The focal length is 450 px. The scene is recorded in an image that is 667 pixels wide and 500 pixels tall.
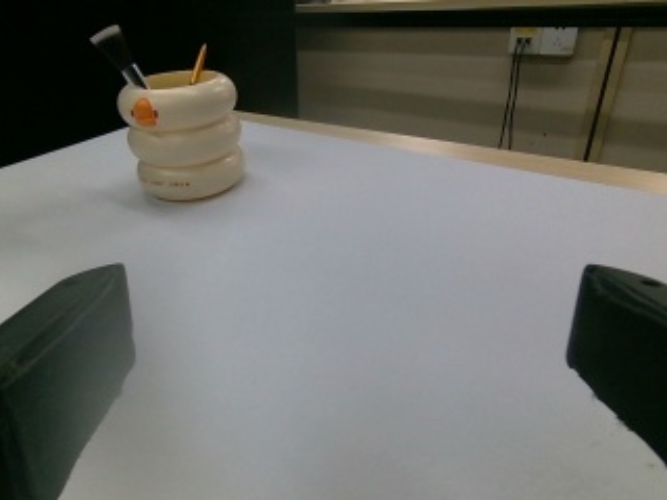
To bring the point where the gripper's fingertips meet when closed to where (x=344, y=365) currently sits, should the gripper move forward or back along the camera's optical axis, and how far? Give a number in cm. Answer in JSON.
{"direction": "forward", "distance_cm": 11.6}

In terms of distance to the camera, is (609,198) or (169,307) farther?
(609,198)

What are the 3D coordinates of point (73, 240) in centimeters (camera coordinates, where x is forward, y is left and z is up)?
(35.4, 21.0, 0.8)

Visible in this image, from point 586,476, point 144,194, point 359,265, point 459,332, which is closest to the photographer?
point 586,476

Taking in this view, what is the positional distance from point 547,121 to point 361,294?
136.7 centimetres

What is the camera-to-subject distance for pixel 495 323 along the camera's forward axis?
0.25 m

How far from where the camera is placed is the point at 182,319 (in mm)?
264

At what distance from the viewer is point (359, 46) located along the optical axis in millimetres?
1623

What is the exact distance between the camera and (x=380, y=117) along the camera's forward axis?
66.98 inches

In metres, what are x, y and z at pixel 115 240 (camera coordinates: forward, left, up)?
(0.350, 0.173, 0.007)

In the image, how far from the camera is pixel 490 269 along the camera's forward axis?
295 millimetres

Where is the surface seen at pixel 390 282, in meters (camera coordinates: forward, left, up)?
(0.288, -0.036, -0.020)

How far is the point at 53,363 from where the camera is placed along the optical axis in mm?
62

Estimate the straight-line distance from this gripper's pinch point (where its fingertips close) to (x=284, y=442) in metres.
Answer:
0.11

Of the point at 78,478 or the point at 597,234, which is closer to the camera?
the point at 78,478

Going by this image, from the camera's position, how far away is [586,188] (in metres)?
0.39

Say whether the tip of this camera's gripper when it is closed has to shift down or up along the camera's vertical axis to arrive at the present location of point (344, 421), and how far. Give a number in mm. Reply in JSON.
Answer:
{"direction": "down", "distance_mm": 70}

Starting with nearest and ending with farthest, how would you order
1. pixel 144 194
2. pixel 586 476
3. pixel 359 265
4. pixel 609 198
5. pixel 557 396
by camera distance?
1. pixel 586 476
2. pixel 557 396
3. pixel 359 265
4. pixel 609 198
5. pixel 144 194

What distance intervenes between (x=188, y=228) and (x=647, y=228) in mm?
339

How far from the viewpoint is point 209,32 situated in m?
1.16

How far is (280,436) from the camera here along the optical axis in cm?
19.5

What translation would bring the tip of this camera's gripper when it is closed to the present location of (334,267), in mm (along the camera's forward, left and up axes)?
(192, 2, -6)

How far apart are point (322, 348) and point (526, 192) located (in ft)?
0.80

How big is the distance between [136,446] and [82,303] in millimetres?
150

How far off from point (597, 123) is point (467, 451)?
144.0cm

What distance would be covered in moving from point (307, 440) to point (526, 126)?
1.47m

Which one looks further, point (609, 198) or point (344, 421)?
point (609, 198)
